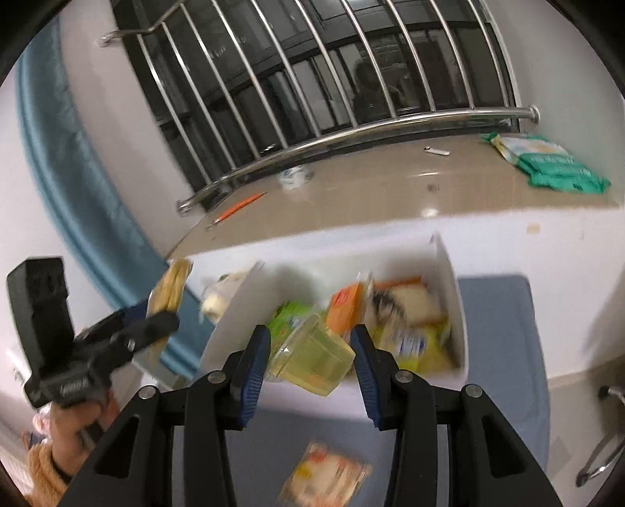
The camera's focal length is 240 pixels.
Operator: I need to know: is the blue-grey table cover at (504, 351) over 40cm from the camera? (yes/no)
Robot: No.
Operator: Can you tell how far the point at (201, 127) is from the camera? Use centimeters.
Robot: 81.8
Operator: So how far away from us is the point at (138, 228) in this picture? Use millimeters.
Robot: 553
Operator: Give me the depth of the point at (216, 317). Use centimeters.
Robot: 45.0
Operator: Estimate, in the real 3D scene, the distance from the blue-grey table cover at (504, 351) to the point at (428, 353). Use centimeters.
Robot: 16.0
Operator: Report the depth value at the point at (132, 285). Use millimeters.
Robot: 537
